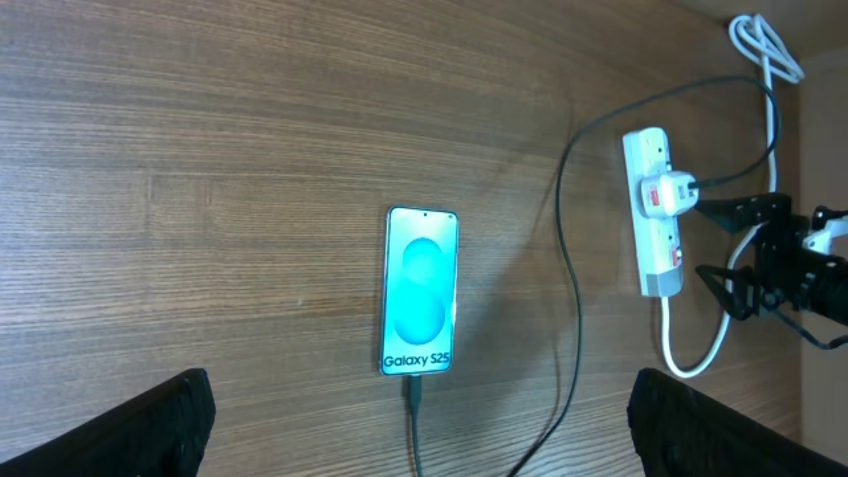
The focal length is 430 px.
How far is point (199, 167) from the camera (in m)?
0.309
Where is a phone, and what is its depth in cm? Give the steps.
Position in the image: (422, 231)
Endpoints: (416, 373), (423, 210)
Apparent span = √((423 − 416)² + (373 − 210)²) = 163 px
Real span ≈ 14.4 cm
Depth = focal length × real span / apparent span = 430 × 14.4 / 163 = 38.0 cm
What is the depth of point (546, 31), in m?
0.469
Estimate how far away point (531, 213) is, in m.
0.455
